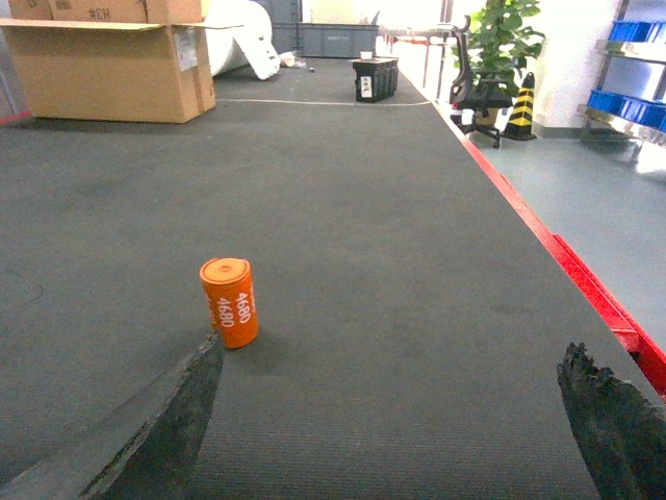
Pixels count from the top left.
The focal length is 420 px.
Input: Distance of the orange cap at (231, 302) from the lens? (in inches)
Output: It's 14.8 inches away.
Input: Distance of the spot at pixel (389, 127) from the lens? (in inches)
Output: It's 46.8 inches away.
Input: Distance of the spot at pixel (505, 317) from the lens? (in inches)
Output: It's 18.2 inches away.
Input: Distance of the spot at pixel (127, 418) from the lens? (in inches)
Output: It's 2.8 inches away.
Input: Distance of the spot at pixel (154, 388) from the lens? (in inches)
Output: It's 3.1 inches away.
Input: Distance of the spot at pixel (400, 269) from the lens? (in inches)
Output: It's 21.3 inches away.
